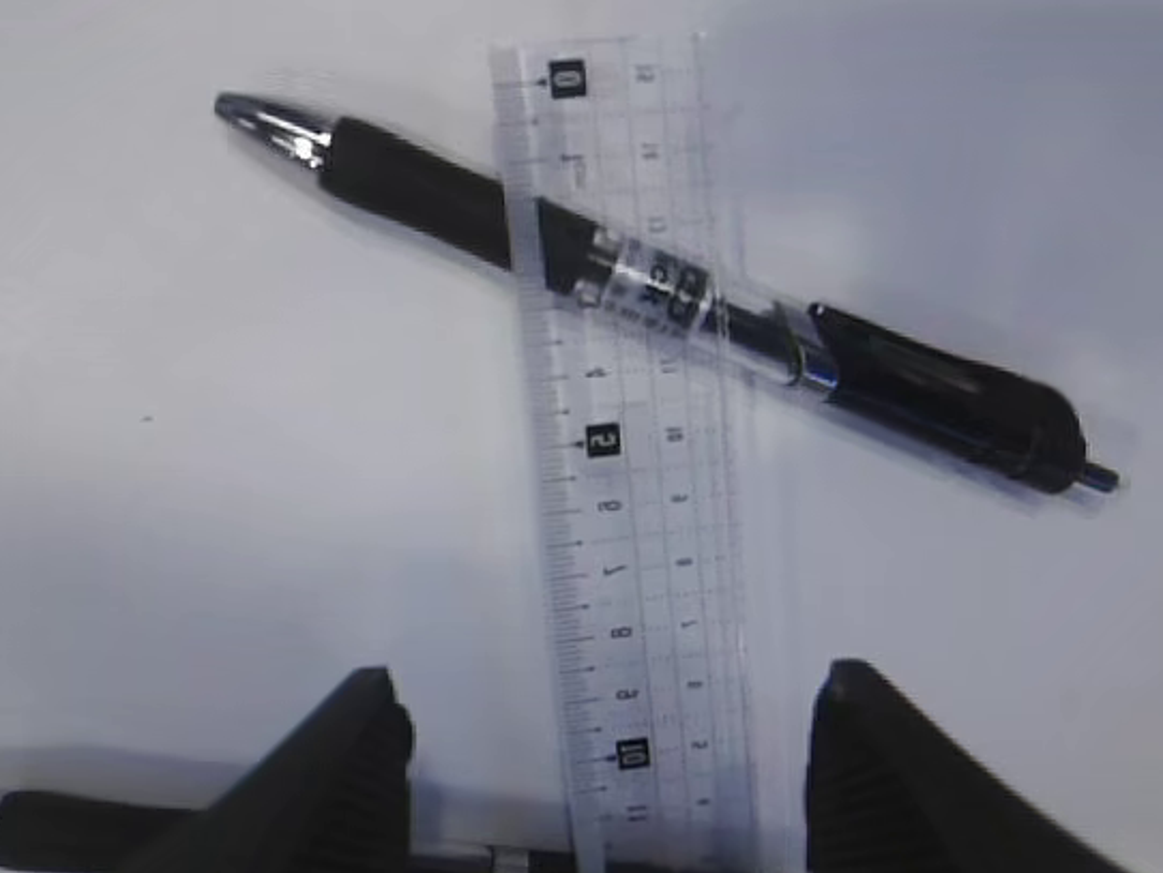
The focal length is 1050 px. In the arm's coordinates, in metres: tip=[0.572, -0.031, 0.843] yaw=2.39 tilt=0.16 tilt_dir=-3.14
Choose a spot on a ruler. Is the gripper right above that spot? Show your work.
Ruler: at (601, 116)
Spot straight below the gripper: (566, 558)
Error right in the picture ≈ 0.006 m
Error up in the picture ≈ 0.063 m
Picture right, in the arm's axes = (cos(yaw), sin(yaw)) = (cos(2.39), sin(2.39)) = (-0.731, 0.683)
Picture up, in the arm's axes = (-sin(yaw), cos(yaw)) = (-0.683, -0.731)
Move = error right × picture right + error up × picture up = 0.006 × (-0.731, 0.683) + 0.063 × (-0.683, -0.731) = (-0.047, -0.042) m
Target = tip + move = (0.572, -0.031) + (-0.047, -0.042) = (0.525, -0.073) m
Length of the move = √((-0.047)² + (-0.042)²) = 0.063 m
Lined up (within 0.02 m)? 0.063 ≥ 0.02, so no
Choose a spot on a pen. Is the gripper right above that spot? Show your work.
Pen: at (979, 412)
Spot straight below the gripper: (566, 558)
Error right in the picture ≈ 0.066 m
Error up in the picture ≈ 0.020 m
Picture right, in the arm's axes = (cos(yaw), sin(yaw)) = (cos(2.39), sin(2.39)) = (-0.731, 0.683)
Picture up, in the arm's axes = (-sin(yaw), cos(yaw)) = (-0.683, -0.731)
Move = error right × picture right + error up × picture up = 0.066 × (-0.731, 0.683) + 0.020 × (-0.683, -0.731) = (-0.062, 0.030) m
Target = tip + move = (0.572, -0.031) + (-0.062, 0.030) = (0.510, -0.001) m
Length of the move = √((-0.062)² + 0.030²) = 0.069 m
Lined up (within 0.02 m)? 0.069 ≥ 0.02, so no
